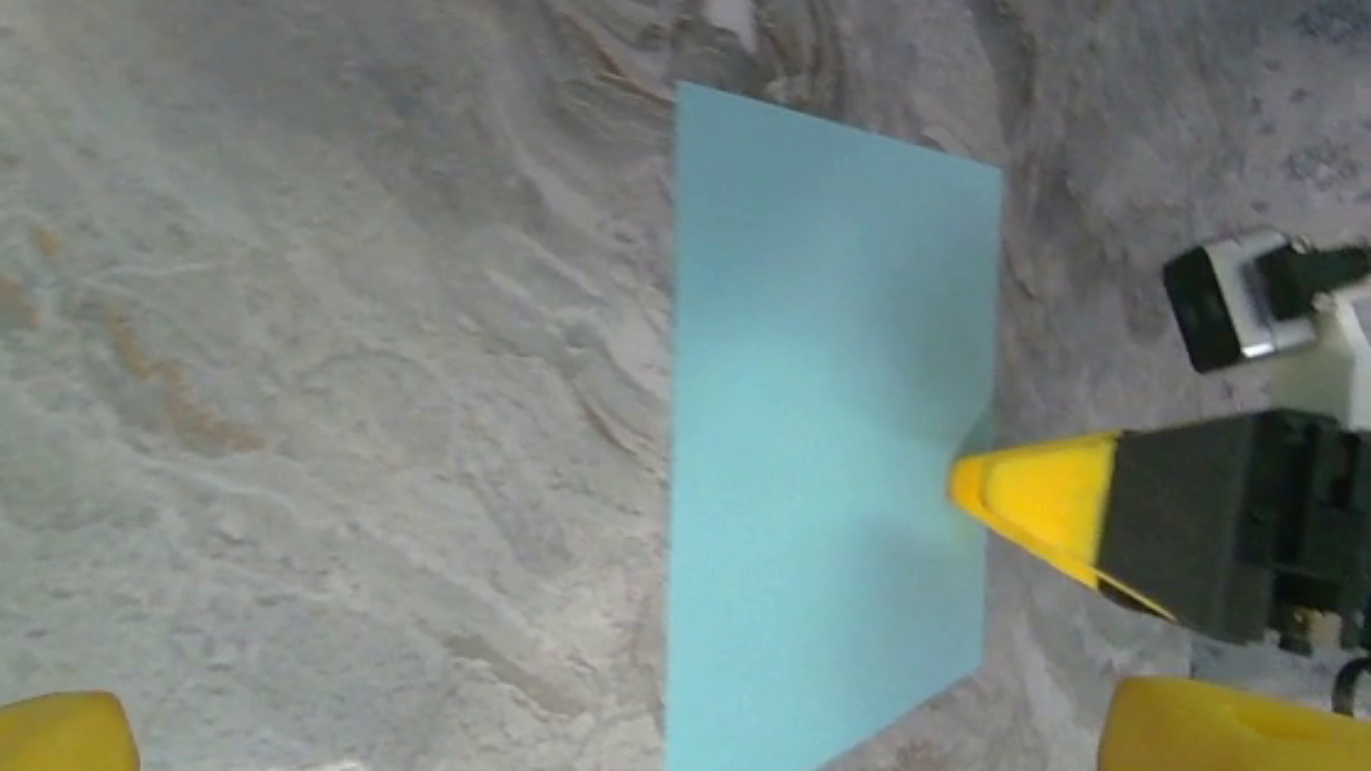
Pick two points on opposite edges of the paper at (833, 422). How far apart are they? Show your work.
True size ≈ 19.5 cm
Opposite edges: (827, 760), (839, 127)
Size in pixels = √((839 − 827)² + (760 − 127)²) = 633 px
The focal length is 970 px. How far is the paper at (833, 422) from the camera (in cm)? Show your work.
Depth = focal length × true size / size in pixels = 970 × 19.5 / 633 = 29.9 cm
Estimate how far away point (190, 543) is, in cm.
15.4
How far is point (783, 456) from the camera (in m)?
0.276
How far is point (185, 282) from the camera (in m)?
0.151
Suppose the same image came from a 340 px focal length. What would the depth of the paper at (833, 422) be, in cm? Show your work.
Depth = focal length × true size / size in pixels = 340 × 19.5 / 633 = 10.5 cm
